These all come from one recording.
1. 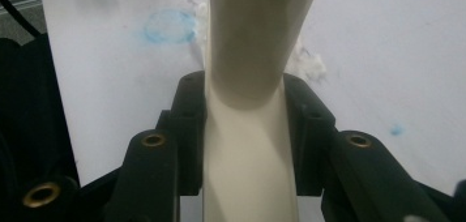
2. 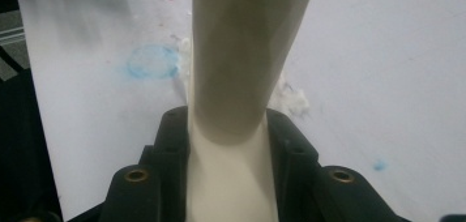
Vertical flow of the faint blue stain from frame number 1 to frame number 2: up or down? Down
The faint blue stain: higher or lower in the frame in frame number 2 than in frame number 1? Lower
